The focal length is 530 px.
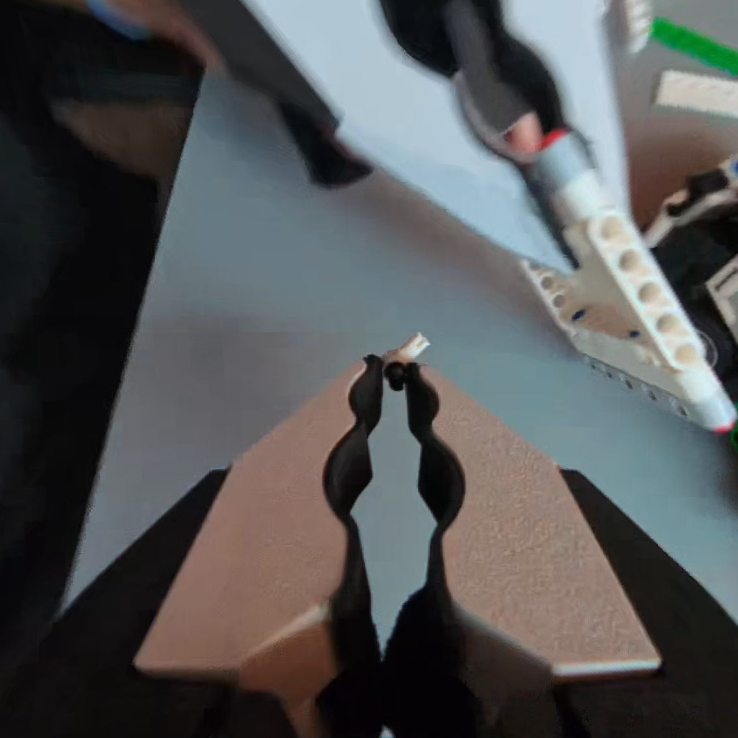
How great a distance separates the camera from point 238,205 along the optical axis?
0.238 m

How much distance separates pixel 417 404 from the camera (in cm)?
12.4

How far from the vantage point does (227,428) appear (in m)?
0.208

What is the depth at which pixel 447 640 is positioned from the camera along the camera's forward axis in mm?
67

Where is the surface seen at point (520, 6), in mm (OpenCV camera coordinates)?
(33, -75, 120)

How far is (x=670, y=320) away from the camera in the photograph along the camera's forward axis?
11.0 cm

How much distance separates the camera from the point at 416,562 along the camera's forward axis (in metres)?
0.187

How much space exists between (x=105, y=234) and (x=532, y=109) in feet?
0.894

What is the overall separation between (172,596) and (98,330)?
0.266m

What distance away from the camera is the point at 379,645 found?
7.02 inches

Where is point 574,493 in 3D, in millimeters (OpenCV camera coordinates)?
(35, 22, 86)

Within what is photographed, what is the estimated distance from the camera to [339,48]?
0.128 m

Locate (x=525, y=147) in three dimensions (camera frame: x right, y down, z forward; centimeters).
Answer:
(4.9, -6.5, 16.6)

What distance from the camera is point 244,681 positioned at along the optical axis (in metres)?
0.060
